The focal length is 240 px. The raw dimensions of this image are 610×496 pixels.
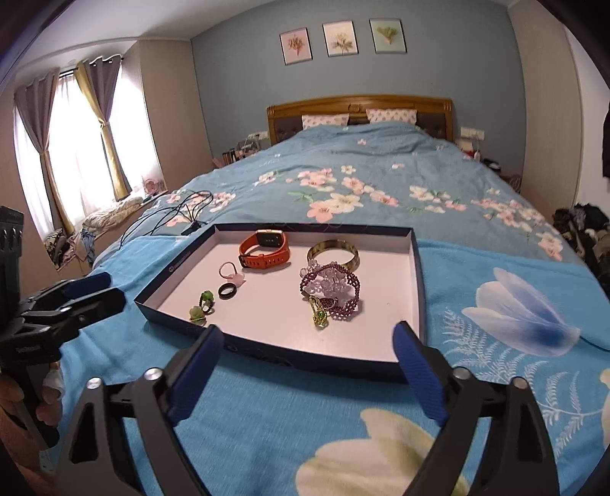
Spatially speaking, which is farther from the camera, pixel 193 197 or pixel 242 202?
pixel 193 197

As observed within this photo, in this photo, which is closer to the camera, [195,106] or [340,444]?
[340,444]

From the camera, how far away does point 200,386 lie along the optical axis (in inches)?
2.92

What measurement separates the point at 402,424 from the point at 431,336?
0.272 ft

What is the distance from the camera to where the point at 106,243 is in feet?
4.960

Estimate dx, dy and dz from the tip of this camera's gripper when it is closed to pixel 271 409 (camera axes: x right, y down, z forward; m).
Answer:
(-0.027, 0.070, 0.017)

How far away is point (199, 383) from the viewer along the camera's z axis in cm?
7.3

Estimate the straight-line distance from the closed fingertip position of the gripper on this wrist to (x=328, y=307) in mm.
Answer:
93

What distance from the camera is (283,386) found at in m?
0.162

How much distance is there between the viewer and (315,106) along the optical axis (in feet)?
6.066

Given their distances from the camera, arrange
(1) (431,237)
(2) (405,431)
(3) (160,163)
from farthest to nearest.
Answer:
(3) (160,163) → (1) (431,237) → (2) (405,431)

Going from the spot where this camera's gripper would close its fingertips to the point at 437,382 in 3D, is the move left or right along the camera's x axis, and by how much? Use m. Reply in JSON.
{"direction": "right", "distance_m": 0.042}

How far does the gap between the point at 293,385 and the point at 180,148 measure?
2.796m

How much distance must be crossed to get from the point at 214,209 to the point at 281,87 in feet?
6.259

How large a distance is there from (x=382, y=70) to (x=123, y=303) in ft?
7.803

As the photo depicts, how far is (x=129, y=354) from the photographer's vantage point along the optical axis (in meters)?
0.192

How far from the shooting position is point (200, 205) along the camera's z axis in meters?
0.895

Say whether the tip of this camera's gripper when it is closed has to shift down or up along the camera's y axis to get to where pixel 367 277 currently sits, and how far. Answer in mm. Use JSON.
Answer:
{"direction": "up", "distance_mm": 22}

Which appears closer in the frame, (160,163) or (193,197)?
(193,197)

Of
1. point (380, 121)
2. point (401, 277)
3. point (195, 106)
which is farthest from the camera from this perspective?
point (195, 106)

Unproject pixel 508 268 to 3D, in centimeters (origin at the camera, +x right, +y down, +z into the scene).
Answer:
(25.8, 0.5, 21.7)

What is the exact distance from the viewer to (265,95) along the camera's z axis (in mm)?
1975

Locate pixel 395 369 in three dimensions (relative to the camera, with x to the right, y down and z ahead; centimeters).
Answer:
(5.9, 6.9, 13.6)

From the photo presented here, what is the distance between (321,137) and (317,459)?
6.302ft

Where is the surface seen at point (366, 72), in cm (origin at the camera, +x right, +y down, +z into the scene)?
(54.3, -174.6, 154.7)

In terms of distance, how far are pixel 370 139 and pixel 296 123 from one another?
885mm

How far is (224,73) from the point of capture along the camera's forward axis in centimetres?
189.2
